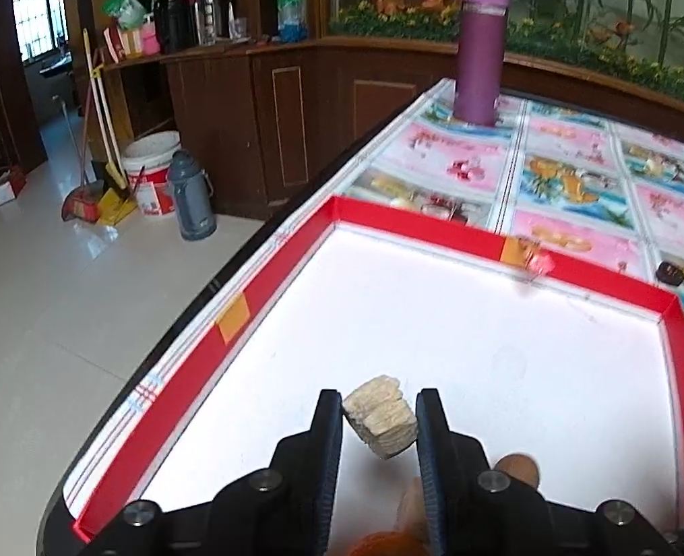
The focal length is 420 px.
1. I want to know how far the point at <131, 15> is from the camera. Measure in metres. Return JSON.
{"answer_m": 1.324}
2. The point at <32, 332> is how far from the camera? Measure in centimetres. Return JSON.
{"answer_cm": 126.5}
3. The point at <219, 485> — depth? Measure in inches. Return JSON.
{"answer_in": 6.4}
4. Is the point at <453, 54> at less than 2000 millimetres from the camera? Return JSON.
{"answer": true}
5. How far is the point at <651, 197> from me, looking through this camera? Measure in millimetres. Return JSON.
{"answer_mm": 375}
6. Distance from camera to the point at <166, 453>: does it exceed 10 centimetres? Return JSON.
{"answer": true}
